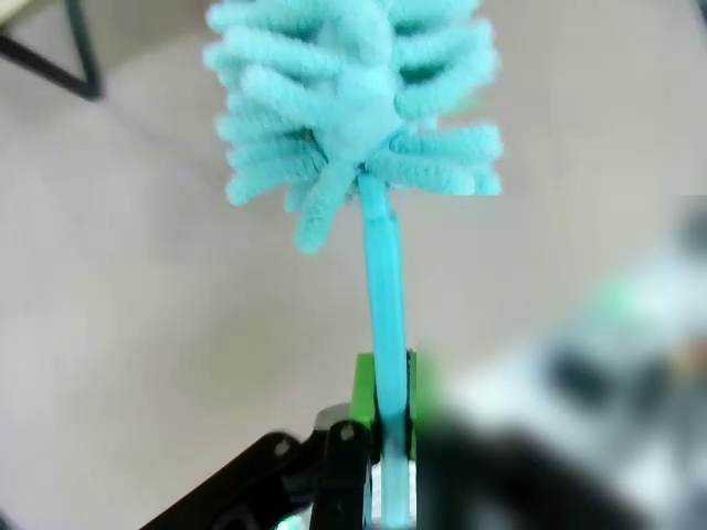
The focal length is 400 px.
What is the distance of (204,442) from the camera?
319 mm

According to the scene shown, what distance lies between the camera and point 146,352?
290 mm

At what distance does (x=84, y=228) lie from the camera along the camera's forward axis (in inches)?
10.16

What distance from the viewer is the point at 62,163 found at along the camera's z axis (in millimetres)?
242

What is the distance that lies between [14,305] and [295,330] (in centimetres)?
25.0

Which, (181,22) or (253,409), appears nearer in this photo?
(181,22)

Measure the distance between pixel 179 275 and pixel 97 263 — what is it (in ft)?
0.226

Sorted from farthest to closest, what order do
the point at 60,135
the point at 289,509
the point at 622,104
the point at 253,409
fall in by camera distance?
the point at 622,104 → the point at 253,409 → the point at 60,135 → the point at 289,509

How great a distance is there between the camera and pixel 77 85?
0.672ft

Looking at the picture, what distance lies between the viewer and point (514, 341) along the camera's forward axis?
38.3cm

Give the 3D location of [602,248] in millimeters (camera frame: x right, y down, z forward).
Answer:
(280, -25, 393)

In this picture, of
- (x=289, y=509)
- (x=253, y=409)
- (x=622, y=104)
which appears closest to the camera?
(x=289, y=509)

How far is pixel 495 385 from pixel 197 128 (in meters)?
0.373

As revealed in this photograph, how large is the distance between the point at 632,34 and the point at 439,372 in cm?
48.0

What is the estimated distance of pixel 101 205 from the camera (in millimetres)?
258

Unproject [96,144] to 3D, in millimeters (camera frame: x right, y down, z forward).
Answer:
(-195, -96, 248)

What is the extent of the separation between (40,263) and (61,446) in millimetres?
179

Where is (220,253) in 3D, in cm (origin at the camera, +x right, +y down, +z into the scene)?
(-10.2, -1.4, 29.2)

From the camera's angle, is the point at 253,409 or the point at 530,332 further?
the point at 530,332

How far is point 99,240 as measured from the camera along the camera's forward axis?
0.263 metres

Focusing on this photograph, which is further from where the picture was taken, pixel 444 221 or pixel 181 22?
pixel 444 221

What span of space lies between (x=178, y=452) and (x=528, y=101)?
1.514 feet

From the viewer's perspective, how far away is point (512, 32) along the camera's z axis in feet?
1.029
